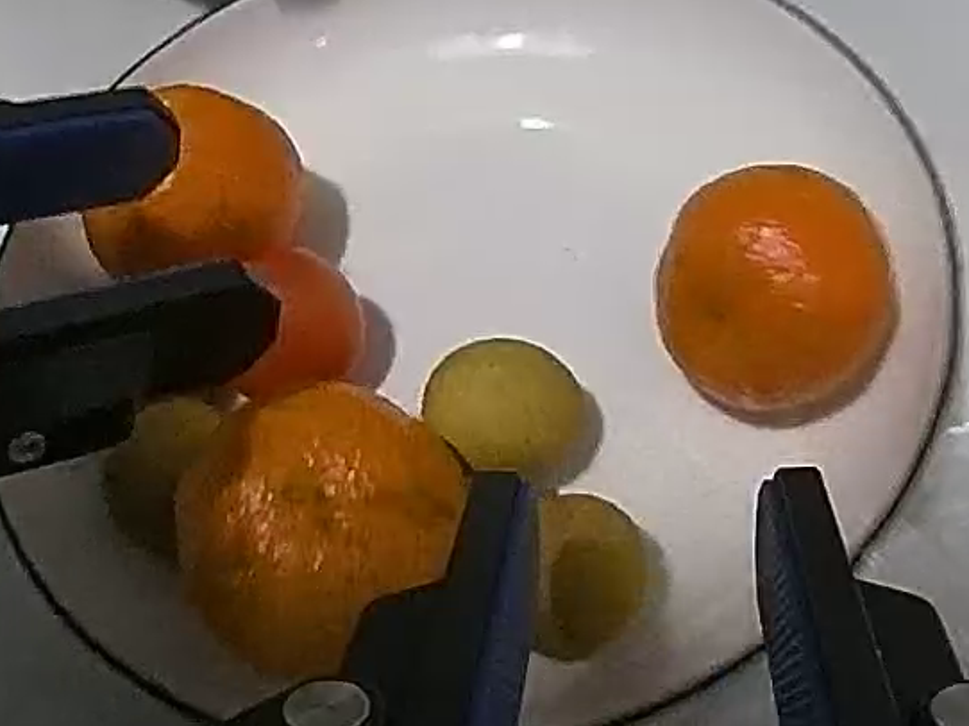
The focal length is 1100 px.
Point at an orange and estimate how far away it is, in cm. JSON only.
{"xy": [773, 272], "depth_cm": 16.7}
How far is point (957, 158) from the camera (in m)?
0.240
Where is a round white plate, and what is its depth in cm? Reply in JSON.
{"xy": [505, 111], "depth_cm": 23.9}
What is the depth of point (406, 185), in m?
0.229
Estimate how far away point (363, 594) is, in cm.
13.7
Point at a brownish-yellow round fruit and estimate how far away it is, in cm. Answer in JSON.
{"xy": [594, 555], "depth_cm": 15.4}
